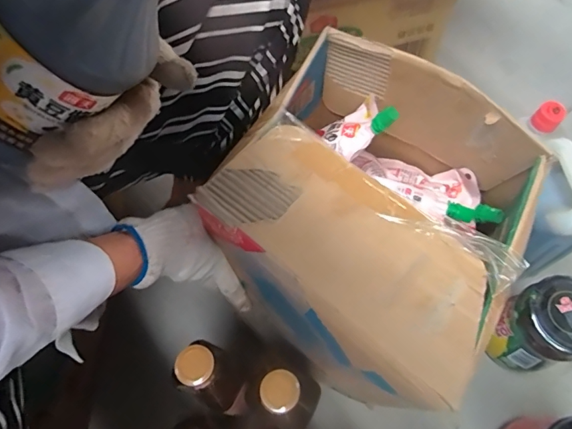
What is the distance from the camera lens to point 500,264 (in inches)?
12.57

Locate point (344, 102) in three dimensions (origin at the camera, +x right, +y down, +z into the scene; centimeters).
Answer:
(7.0, -13.3, 50.9)

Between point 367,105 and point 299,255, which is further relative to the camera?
point 367,105

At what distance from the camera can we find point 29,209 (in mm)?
321

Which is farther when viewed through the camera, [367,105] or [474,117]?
[367,105]

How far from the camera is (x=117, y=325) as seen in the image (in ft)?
1.951

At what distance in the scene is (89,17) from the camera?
21.4 cm

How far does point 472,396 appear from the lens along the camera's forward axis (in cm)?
55.0

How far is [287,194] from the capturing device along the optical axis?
0.354 m

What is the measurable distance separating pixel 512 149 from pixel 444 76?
0.306 feet

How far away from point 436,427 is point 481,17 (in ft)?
2.515

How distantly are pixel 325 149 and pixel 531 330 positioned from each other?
0.297 metres

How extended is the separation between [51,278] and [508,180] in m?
0.408

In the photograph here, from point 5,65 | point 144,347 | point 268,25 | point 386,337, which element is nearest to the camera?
point 5,65

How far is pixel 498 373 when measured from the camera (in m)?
0.553

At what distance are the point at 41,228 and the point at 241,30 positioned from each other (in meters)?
0.225

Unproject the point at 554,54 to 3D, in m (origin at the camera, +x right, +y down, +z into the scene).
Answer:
(0.504, -0.300, 0.791)

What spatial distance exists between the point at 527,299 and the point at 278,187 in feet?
1.000

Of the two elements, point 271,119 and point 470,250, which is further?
point 271,119

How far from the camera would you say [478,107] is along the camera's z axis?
0.398 metres

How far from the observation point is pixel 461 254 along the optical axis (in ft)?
1.098

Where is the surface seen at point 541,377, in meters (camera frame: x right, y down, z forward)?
(0.326, 0.208, 0.538)

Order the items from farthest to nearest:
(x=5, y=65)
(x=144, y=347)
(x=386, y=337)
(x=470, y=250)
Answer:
1. (x=144, y=347)
2. (x=470, y=250)
3. (x=386, y=337)
4. (x=5, y=65)
